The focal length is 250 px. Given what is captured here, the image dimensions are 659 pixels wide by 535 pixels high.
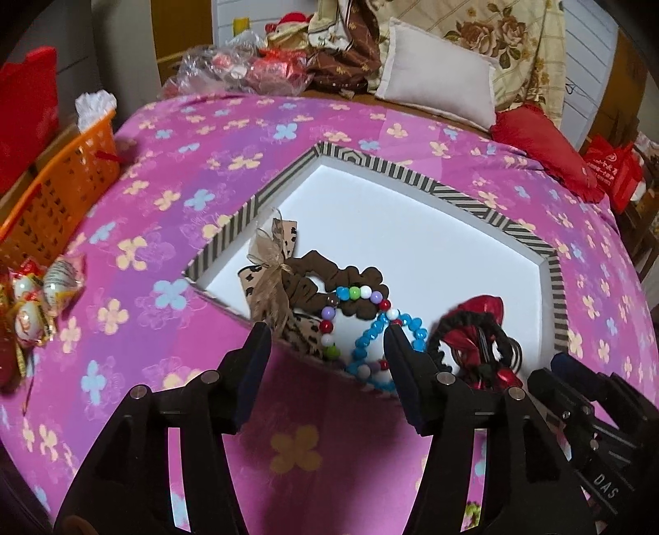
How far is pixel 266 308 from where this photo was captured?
0.154m

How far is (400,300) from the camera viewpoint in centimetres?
21.0

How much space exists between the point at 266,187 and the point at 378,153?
20.7cm

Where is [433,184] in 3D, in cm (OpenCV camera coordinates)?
(12.2, -9.7, 25.7)

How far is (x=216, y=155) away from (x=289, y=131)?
12.6 cm

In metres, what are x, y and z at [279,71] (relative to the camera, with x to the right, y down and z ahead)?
(-0.134, -0.566, 0.553)

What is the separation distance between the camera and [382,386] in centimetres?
16.5

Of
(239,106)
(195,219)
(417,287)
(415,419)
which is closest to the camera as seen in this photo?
(415,419)

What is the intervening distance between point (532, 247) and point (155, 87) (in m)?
1.544

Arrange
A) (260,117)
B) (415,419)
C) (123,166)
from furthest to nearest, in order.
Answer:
(260,117) → (123,166) → (415,419)

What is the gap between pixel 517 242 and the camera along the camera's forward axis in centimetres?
24.3

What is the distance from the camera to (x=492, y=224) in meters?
0.249

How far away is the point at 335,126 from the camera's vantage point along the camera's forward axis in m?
0.402

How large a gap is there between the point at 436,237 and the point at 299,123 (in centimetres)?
31.0

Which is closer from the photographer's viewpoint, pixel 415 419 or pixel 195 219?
pixel 415 419

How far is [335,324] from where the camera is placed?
0.194m

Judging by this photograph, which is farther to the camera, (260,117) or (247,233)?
(260,117)

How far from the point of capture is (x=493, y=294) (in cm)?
21.8

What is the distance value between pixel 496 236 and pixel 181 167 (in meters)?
0.445

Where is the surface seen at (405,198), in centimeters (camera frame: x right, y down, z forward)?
(9.4, -8.4, 28.4)

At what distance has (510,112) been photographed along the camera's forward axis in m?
0.558
